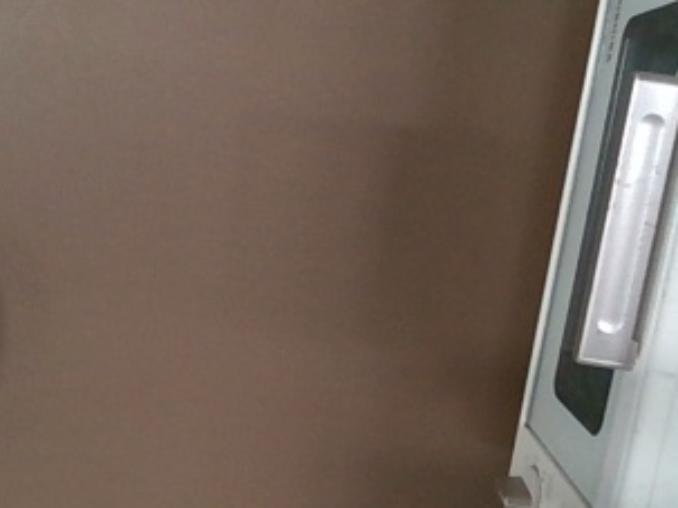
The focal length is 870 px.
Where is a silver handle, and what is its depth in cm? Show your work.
Location: (661, 99)
Edge pixels: (604, 365), (665, 76)
Apparent size = √((665 − 604)² + (365 − 76)²) = 295 px
Actual size ≈ 13.3 cm
Depth = focal length × actual size ÷ apparent size = 870 × 13.3 ÷ 295 = 39.2 cm
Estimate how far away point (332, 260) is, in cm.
58.5
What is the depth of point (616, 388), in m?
0.421
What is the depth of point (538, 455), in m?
0.534
